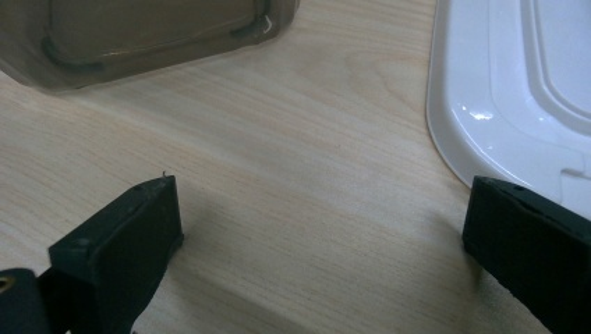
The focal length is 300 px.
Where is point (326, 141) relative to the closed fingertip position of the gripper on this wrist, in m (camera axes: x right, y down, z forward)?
(0.003, -0.016, 0.001)

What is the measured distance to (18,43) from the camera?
0.132 m

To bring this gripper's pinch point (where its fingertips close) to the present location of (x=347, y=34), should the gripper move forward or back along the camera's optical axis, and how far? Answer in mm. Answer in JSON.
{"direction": "forward", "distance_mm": 28}

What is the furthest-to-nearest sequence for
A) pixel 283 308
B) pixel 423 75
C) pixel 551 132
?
1. pixel 423 75
2. pixel 551 132
3. pixel 283 308

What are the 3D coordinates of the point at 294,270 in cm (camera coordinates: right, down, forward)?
(0.0, 3.2, 9.2)

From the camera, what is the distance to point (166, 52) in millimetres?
134

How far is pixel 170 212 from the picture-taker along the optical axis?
0.076 m

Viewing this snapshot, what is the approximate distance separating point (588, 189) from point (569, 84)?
0.144ft

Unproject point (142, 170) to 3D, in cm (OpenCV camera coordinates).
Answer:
(-5.5, 0.1, 10.8)

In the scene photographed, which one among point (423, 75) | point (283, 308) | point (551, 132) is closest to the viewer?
point (283, 308)

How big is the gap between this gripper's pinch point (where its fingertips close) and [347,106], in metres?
0.034

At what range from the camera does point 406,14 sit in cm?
14.7

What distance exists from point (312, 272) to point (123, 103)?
10.0cm

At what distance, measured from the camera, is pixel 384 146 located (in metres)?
0.112

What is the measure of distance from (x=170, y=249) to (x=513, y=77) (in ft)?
0.447

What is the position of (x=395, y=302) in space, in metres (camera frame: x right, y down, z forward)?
(0.029, 0.040, 0.088)

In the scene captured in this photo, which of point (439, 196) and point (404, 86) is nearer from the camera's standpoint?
point (439, 196)

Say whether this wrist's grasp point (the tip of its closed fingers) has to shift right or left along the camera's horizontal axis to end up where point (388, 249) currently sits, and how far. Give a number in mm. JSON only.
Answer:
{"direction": "right", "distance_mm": 20}

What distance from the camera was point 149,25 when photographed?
0.461 feet

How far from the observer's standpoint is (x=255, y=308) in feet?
0.287

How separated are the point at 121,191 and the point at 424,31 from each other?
14.6 centimetres

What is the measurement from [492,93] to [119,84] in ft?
0.483

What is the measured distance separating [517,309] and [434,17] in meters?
0.129

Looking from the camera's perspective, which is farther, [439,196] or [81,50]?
[81,50]

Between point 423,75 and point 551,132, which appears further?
point 423,75

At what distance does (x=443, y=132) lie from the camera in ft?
0.355

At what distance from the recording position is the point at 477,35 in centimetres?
12.2
